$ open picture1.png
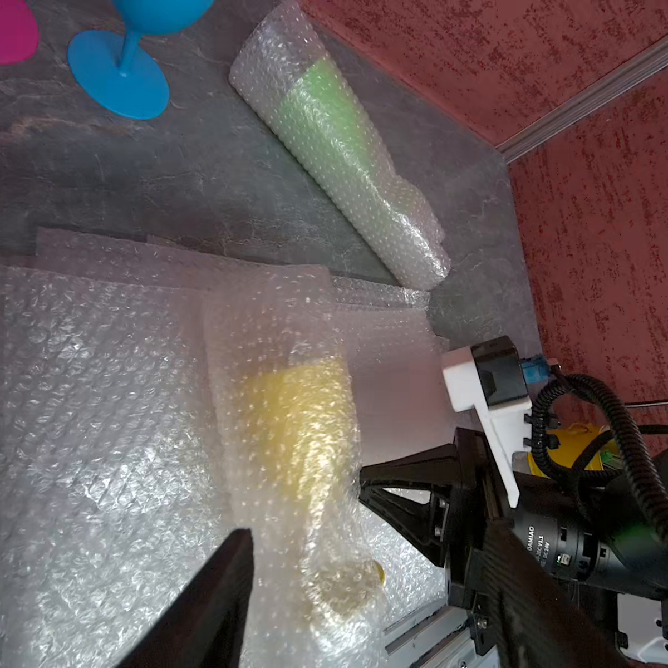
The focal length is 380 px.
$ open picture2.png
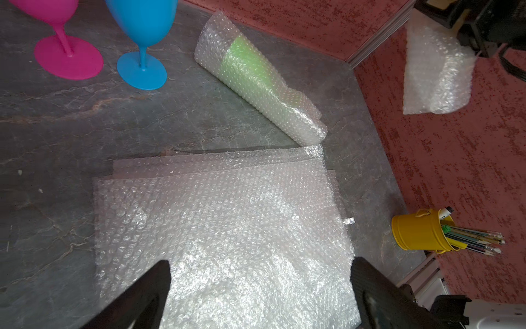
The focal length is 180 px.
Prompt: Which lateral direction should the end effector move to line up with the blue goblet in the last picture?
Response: Left.

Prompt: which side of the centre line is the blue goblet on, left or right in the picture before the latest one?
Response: Left.

